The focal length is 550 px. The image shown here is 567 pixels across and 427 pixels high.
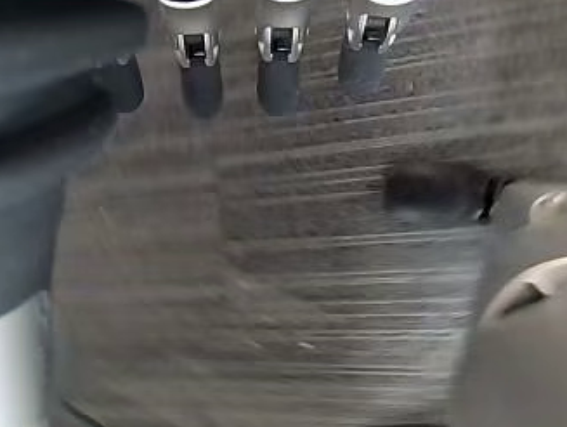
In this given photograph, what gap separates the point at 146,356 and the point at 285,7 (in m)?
0.668

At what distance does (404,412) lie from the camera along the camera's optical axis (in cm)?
68.0

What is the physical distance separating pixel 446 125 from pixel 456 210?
0.092 meters

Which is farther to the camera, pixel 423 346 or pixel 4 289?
pixel 423 346

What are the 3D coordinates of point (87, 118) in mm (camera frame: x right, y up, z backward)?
(-25, 12, -66)

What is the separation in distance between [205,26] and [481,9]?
19.51 inches

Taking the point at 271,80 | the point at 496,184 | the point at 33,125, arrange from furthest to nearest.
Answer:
the point at 496,184
the point at 271,80
the point at 33,125

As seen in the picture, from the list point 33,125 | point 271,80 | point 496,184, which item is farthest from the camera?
point 496,184

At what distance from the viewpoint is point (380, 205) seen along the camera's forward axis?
632mm

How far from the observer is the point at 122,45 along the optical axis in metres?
0.066

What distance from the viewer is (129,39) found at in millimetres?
66

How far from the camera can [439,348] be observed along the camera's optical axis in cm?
65.3

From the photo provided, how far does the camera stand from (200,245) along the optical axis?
2.246 ft

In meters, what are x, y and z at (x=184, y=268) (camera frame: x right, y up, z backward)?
(-0.128, -0.071, -0.696)

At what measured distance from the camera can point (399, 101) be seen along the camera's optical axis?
23.76 inches

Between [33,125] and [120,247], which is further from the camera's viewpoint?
[120,247]

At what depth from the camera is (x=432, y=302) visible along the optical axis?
643 mm

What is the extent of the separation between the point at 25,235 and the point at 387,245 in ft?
1.946

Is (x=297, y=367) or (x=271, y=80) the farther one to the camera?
(x=297, y=367)

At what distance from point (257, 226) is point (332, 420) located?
0.260 metres

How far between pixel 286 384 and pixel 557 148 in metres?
0.410

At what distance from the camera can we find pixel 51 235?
73 millimetres

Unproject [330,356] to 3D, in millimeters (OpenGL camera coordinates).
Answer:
(56, -175, -682)
